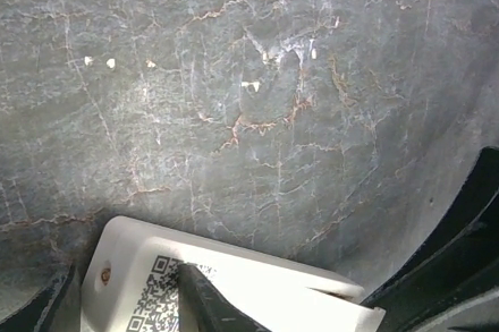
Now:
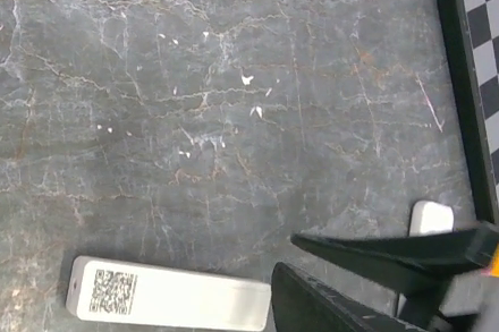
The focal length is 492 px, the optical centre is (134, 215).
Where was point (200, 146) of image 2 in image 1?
[277, 65]
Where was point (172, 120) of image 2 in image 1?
[234, 19]
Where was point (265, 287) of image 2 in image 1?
[357, 285]
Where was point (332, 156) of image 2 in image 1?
[456, 43]
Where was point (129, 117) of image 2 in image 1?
[151, 26]
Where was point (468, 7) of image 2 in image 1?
out of view
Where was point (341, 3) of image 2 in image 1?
out of view
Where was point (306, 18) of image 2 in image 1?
out of view
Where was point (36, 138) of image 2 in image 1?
out of view
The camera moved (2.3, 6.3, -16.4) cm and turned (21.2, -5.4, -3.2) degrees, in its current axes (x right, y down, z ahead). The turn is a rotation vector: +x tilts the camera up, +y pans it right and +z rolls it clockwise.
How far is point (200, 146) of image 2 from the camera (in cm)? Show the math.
In image 1: (277, 65)
Lens distortion: small
Corrected for the turn = (277, 65) rotated by (-21.2, 5.4, 3.2) degrees = (326, 259)
Parallax in x = 326 − 200 = 126 px
Pixels from centre = 326 − 134 = 192 px
Depth = (focal length × move right − pixels from centre × move ahead) / parallax = (492 × 2.3 − 192 × (-16.4)) / 126 = (1131.6 − (-3148.8)) / 126 = 4280.4 / 126 = 34.0 cm
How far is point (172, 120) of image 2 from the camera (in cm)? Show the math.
In image 1: (234, 19)
Lens distortion: small
Corrected for the turn = (234, 19) rotated by (-21.2, 5.4, 3.2) degrees = (280, 215)
Parallax in x = 280 − 172 = 108 px
Pixels from centre = 280 − 134 = 146 px
Depth = (focal length × move right − pixels from centre × move ahead) / parallax = (492 × 2.3 − 146 × (-16.4)) / 108 = (1131.6 − (-2394.4)) / 108 = 3526 / 108 = 32.6 cm
